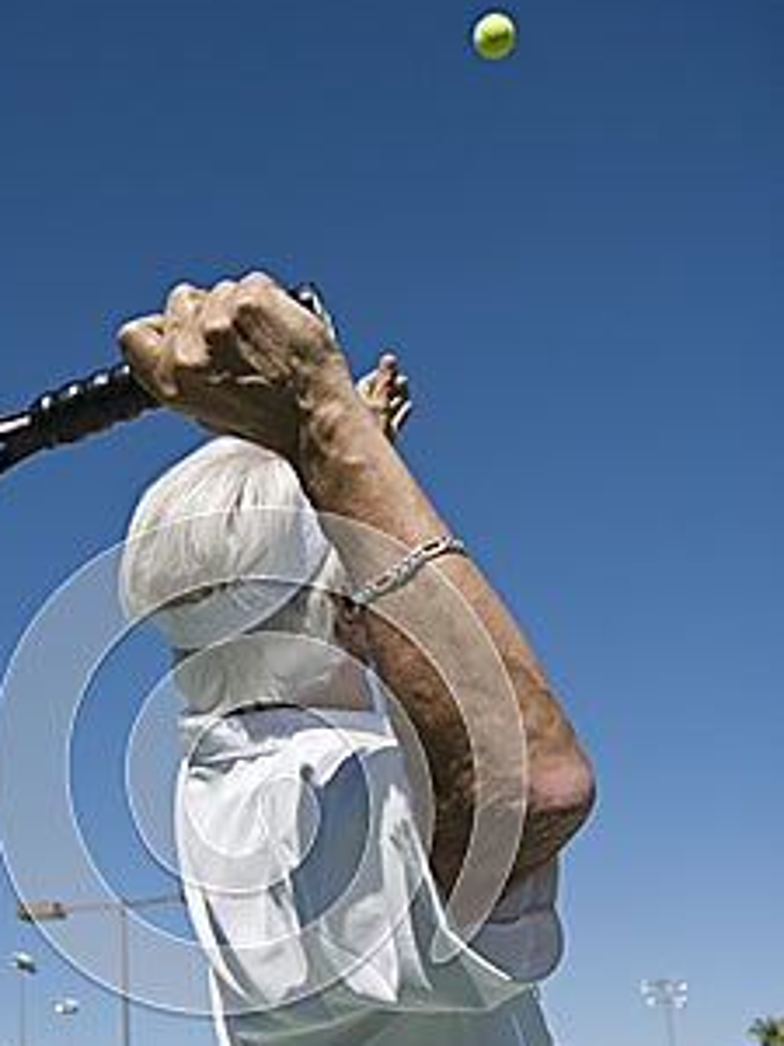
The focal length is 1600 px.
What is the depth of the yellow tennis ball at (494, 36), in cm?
433.2
